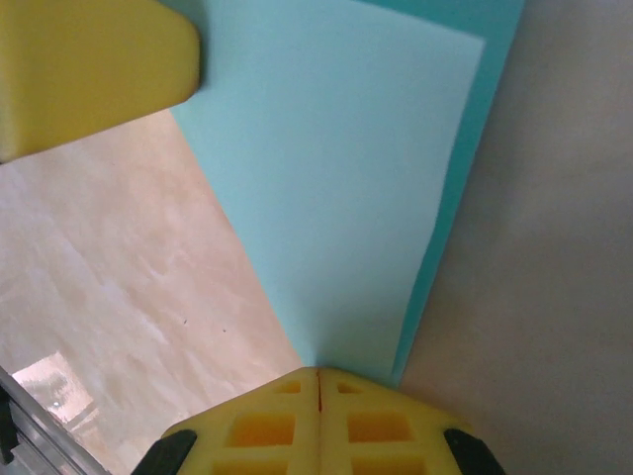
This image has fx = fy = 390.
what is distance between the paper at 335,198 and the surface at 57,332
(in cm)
roughly 16.4 cm
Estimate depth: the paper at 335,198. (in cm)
roughly 7.4 cm
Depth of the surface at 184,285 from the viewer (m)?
roughly 0.112 m
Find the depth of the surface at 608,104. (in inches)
roughly 2.0 in
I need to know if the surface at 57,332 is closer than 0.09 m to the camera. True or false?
false
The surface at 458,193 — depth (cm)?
roughly 6.3 cm
